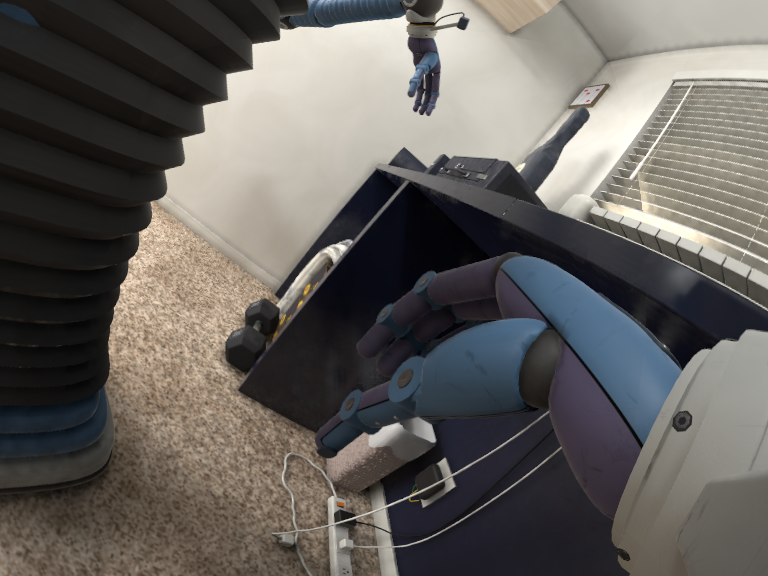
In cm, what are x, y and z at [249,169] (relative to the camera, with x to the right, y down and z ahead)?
(-65.8, -58.0, 147.6)

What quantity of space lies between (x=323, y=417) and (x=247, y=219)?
1051mm

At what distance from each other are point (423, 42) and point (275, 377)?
986 mm

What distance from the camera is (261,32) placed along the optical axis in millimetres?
246

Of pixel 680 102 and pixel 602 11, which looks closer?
pixel 680 102

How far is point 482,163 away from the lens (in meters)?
0.89

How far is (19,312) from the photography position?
208mm

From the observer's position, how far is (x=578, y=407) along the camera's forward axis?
6.2cm

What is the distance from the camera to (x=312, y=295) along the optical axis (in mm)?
892

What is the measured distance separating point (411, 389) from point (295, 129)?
159.8 centimetres

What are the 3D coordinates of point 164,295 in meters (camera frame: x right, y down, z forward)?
(-0.802, 0.027, 1.040)

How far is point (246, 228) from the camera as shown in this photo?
1.59 meters

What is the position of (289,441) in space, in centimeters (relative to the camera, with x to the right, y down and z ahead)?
(-30.5, 49.5, 97.2)

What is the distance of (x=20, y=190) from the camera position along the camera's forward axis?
160mm

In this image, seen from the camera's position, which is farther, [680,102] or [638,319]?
[680,102]

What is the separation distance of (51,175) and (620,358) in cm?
37.4

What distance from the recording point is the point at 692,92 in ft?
2.56

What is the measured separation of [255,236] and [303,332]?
0.89 meters

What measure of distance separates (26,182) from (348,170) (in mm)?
1474

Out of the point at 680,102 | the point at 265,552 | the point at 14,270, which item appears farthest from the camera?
the point at 680,102

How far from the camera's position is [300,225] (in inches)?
63.86

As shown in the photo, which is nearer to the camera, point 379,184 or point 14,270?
point 14,270

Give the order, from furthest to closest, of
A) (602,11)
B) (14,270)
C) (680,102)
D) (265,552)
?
(602,11) → (680,102) → (265,552) → (14,270)
